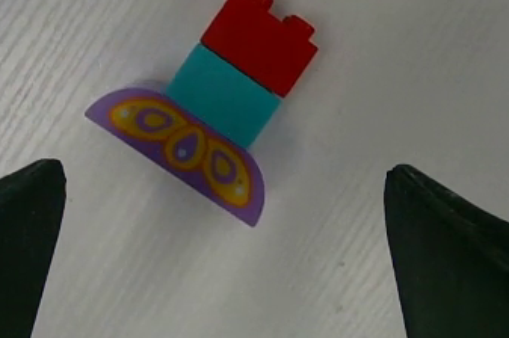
Operator: How far left or right of the fingertips is the light blue brick?
Robot: Left 0.004 m
Operator: how far ahead of the gripper tips is the light blue brick along its axis
Robot: About 0.036 m
